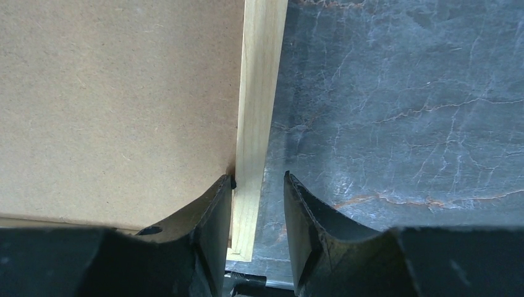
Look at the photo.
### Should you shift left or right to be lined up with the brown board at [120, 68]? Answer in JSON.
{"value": "left"}

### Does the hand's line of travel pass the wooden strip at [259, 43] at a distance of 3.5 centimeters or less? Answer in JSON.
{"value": false}

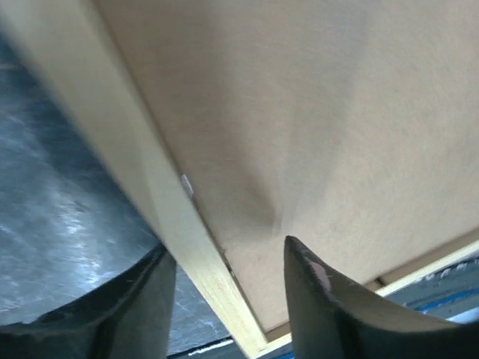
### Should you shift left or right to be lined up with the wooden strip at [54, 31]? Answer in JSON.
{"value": "left"}

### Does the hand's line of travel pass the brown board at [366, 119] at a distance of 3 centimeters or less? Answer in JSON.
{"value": false}

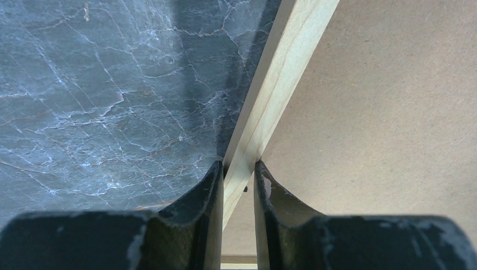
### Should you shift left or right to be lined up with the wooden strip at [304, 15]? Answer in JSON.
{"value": "right"}

